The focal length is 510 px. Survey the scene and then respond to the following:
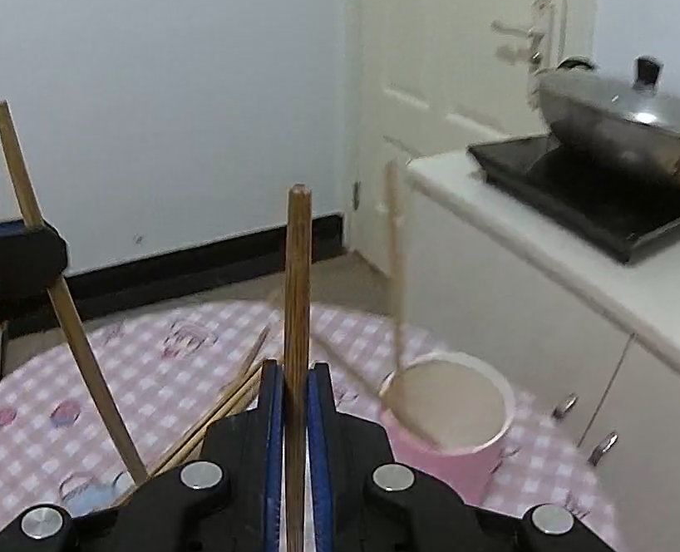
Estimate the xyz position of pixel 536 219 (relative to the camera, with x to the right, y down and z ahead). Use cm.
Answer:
(23.6, -6.4, 58.2)

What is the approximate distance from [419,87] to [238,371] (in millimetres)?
1173

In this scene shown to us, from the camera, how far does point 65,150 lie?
1416 mm

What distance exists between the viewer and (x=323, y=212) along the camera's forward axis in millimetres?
1982

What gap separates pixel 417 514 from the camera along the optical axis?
2.86 inches

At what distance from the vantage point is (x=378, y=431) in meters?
0.099

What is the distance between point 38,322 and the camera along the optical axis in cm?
157.3

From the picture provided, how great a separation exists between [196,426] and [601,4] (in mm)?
989

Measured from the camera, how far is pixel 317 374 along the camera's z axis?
0.381 feet

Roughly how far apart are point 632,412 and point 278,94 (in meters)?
1.506

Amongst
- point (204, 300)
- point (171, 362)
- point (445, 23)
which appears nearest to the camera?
point (171, 362)

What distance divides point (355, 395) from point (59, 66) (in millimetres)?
1400

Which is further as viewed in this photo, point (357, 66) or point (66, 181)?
point (357, 66)

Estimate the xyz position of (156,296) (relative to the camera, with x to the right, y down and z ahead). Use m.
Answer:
(-0.648, 0.076, 1.743)

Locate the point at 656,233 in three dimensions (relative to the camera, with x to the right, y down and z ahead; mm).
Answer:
(349, -42, 486)

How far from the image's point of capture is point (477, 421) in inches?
12.78

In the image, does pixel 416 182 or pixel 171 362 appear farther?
pixel 416 182

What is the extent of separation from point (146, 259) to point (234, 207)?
367 millimetres

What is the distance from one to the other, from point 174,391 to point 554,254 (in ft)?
1.333

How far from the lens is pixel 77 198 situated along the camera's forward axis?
1.513 meters

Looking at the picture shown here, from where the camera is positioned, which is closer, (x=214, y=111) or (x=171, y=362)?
(x=171, y=362)

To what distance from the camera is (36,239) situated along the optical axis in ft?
0.407

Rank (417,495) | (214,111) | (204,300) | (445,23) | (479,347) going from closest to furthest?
(417,495) → (479,347) → (445,23) → (214,111) → (204,300)
